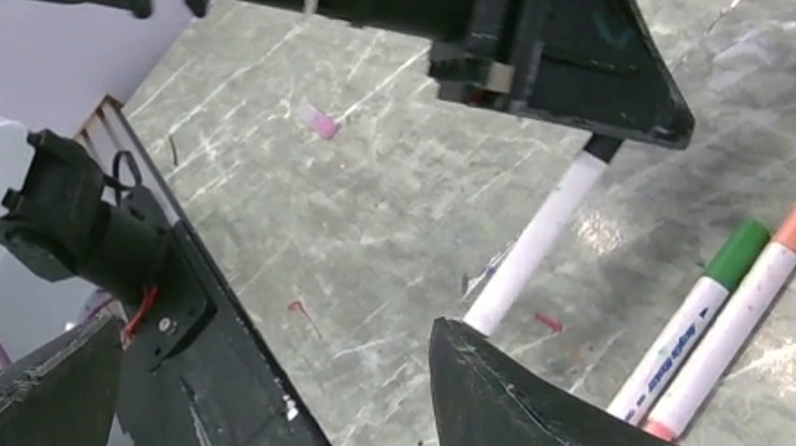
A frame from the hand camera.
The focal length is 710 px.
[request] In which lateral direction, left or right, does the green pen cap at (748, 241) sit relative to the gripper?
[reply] right
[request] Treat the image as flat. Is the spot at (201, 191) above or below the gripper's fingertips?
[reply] above
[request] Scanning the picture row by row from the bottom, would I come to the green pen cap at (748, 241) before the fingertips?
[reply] no
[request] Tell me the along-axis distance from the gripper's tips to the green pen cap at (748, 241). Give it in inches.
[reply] 4.2in
